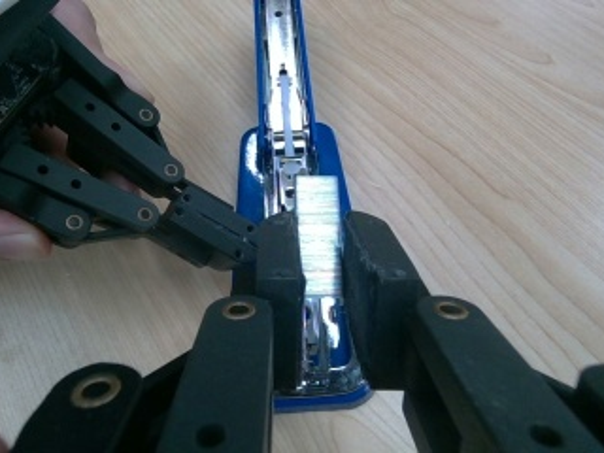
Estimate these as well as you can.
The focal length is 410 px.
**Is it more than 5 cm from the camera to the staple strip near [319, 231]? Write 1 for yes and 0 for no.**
1

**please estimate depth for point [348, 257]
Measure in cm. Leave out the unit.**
9.1

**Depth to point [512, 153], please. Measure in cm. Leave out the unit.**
21.6

